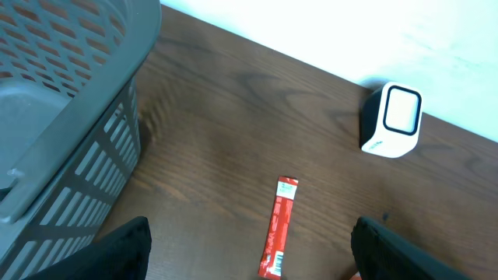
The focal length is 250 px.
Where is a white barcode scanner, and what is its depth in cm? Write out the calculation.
Location: (391, 110)
Opposite edges: (386, 156), (394, 82)
Size in pixels = sqrt((394 - 386)^2 + (156 - 82)^2) = 74 px
Real size: about 13.9 cm
Distance from the camera = focal length * real size / size in pixels = 250 * 13.9 / 74 = 47.0 cm
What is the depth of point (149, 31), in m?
0.15
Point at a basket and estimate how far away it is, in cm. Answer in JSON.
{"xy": [76, 43], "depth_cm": 24.7}
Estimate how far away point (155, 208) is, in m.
0.37
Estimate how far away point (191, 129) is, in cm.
43.1
